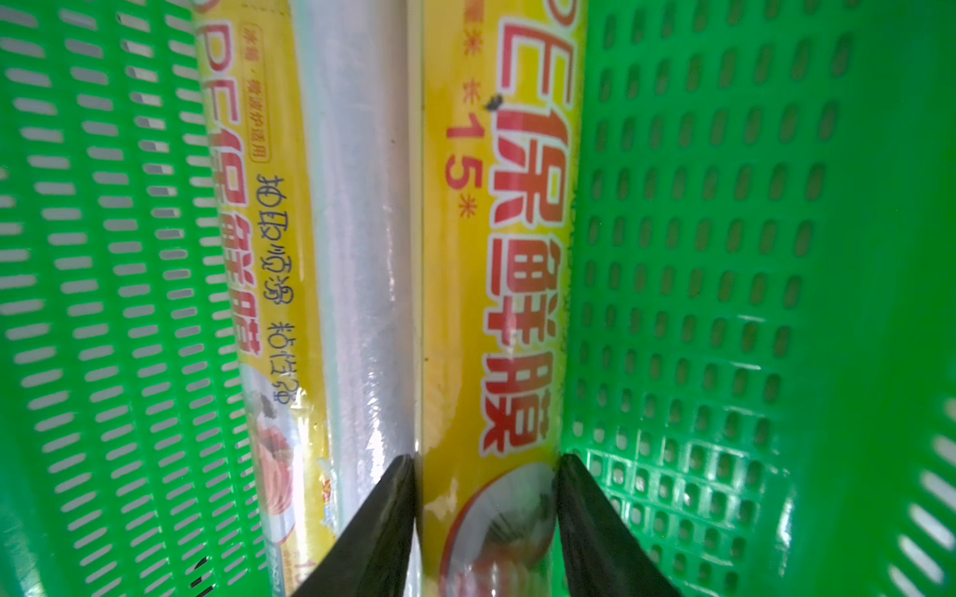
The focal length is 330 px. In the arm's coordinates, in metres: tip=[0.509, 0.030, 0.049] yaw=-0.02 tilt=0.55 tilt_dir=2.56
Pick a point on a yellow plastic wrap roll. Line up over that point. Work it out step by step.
Yellow plastic wrap roll: pixel (499, 52)
Where the gripper would land: (482, 475)
Offset right in the picture ≈ 0.012 m
Offset up in the picture ≈ 0.094 m
Picture right, in the arm's axes = (cos(yaw), sin(yaw)) = (cos(-0.02), sin(-0.02)) = (1.000, -0.020)
Picture up, in the arm's axes = (-sin(yaw), cos(yaw)) = (0.020, 1.000)
Move = offset right × picture right + offset up × picture up = 0.012 × (1.000, -0.020) + 0.094 × (0.020, 1.000) = (0.014, 0.094) m
New position = tip + move = (0.509, 0.030) + (0.014, 0.094) = (0.523, 0.124) m
Length of the move = √(0.014² + 0.094²) = 0.095 m
Lined up before moving (within 0.02 m)? 0.095 ≥ 0.02, so no
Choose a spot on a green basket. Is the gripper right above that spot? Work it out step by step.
Green basket: pixel (762, 403)
Where the gripper would land: (482, 475)
Offset right in the picture ≈ 0.066 m
Offset up in the picture ≈ 0.024 m
Picture right, in the arm's axes = (cos(yaw), sin(yaw)) = (cos(-0.02), sin(-0.02)) = (1.000, -0.020)
Picture up, in the arm's axes = (-sin(yaw), cos(yaw)) = (0.020, 1.000)
Move = offset right × picture right + offset up × picture up = 0.066 × (1.000, -0.020) + 0.024 × (0.020, 1.000) = (0.066, 0.023) m
New position = tip + move = (0.509, 0.030) + (0.066, 0.023) = (0.575, 0.053) m
Length of the move = √(0.066² + 0.023²) = 0.070 m
Lined up (within 0.02 m)? 0.070 ≥ 0.02, so no
